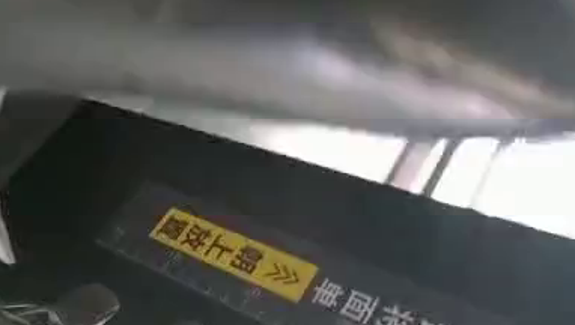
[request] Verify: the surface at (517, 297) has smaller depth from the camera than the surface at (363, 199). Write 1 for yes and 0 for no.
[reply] 1
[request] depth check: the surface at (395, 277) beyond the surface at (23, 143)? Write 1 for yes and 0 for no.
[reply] 0
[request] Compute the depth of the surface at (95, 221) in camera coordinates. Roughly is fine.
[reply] About 352 millimetres.
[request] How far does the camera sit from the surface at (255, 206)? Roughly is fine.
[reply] Close to 337 millimetres.
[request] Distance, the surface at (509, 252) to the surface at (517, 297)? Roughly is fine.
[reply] Roughly 22 millimetres.
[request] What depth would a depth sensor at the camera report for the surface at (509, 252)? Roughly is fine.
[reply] Roughly 295 millimetres.
